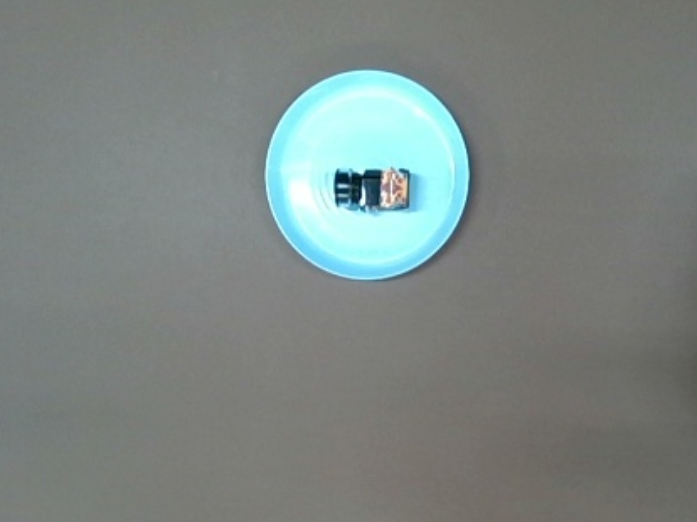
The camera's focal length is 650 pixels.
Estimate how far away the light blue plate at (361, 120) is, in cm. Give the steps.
Physical size ≈ 18.4 cm
Opposite edges: (367, 71), (367, 278)
Apparent size = 278 - 71 = 207 px
Distance = focal length · physical size / apparent size = 650 · 18.4 / 207 = 57.8 cm
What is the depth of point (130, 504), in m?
0.67
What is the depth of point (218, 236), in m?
0.62
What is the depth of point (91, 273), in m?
0.63
